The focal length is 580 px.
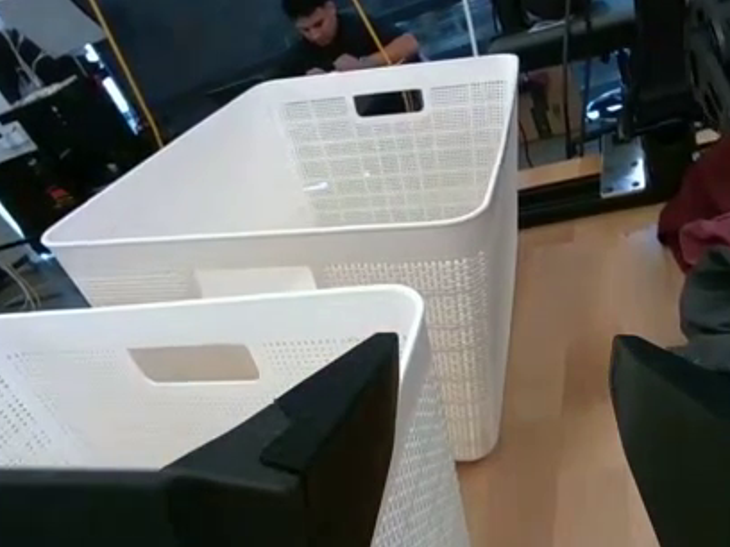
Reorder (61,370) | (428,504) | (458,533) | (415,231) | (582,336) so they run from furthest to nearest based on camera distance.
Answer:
(582,336)
(61,370)
(415,231)
(458,533)
(428,504)

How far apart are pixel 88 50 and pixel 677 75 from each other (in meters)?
3.81

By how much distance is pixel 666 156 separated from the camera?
0.60 m

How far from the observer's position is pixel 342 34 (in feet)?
8.53

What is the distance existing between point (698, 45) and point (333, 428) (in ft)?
0.82

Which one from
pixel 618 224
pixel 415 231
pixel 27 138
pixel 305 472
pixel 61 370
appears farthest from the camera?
pixel 27 138

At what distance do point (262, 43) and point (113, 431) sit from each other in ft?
11.11

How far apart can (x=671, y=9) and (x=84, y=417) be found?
1.846ft

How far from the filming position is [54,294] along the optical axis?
146.20 inches

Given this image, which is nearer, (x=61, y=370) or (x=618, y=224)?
(x=61, y=370)

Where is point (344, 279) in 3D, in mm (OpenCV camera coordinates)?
(-11, 4, 345)

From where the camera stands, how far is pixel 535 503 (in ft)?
1.26

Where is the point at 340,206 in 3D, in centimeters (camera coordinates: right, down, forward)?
(-2.7, -8.1, 70.9)

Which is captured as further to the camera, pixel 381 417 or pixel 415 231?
pixel 415 231

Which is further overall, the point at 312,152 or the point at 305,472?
the point at 312,152

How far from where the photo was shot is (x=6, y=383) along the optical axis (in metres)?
0.37

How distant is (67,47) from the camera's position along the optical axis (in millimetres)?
3561

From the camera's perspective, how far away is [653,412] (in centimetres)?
8.1

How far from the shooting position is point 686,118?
0.58 meters

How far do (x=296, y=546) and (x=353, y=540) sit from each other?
23 millimetres

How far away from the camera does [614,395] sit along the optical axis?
99 millimetres

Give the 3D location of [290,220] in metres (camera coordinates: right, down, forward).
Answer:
(-0.082, -0.061, 0.678)

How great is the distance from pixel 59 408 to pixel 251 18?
3406 millimetres
